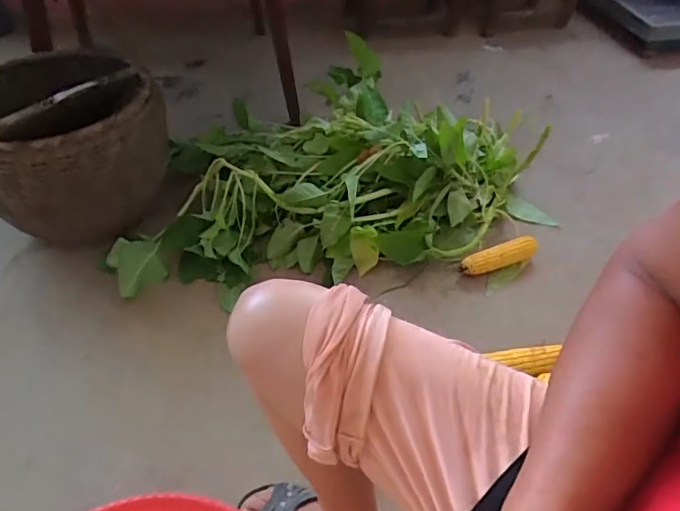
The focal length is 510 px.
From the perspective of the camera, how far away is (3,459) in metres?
0.825

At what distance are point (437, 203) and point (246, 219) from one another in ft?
1.416

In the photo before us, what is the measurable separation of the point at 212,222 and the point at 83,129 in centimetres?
28.6

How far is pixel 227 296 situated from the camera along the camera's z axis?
1.077 meters

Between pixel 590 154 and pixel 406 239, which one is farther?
pixel 590 154

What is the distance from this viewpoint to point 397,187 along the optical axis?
3.775 ft

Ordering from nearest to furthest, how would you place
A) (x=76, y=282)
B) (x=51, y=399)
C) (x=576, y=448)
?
(x=576, y=448), (x=51, y=399), (x=76, y=282)

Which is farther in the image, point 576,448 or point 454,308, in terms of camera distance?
point 454,308

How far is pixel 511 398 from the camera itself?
0.428 m

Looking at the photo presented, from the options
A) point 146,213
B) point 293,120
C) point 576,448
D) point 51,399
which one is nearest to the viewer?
point 576,448

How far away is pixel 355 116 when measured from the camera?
3.740 feet

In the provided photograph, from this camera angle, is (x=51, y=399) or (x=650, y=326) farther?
(x=51, y=399)

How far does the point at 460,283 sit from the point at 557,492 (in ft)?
2.748

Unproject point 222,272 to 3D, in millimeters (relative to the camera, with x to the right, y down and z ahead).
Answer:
(-247, 36, 1068)

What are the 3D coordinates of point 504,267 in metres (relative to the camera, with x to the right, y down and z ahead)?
(0.356, 0.027, 1.103)

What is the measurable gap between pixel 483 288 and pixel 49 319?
2.857 feet

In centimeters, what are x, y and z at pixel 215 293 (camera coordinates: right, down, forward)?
(-26.2, 8.0, 107.4)

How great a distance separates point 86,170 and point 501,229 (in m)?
0.907

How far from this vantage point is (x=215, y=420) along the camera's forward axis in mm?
881

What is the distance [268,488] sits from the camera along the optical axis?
772mm

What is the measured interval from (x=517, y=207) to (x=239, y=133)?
73.0cm

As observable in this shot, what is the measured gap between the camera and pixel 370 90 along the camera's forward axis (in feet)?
3.858

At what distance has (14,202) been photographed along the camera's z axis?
0.926 metres
